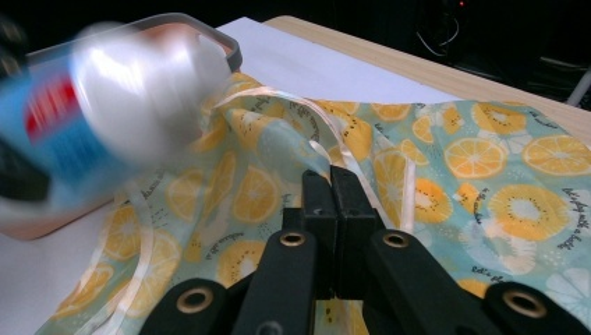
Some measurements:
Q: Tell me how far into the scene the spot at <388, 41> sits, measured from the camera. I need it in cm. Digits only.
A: 138.6
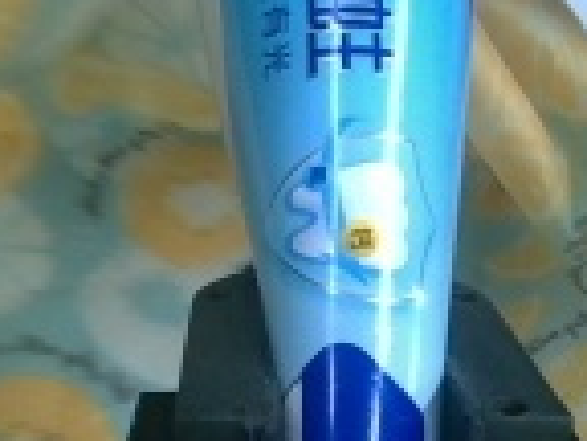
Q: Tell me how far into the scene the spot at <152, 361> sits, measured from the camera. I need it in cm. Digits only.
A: 23.8
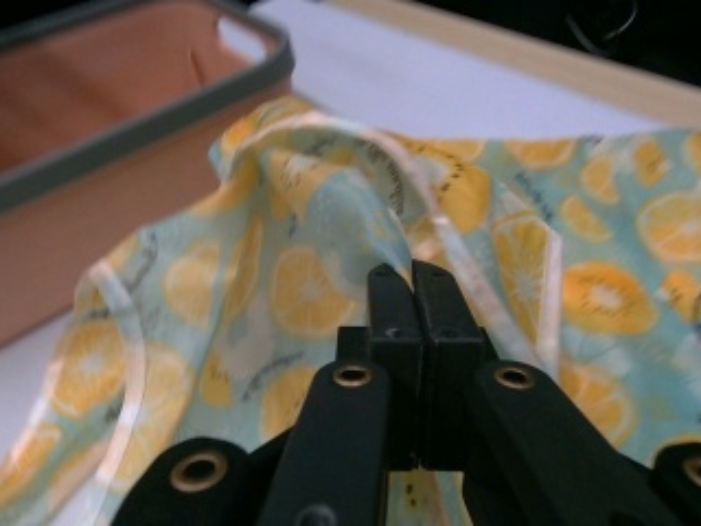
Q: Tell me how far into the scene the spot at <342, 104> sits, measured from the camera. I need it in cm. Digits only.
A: 38.2
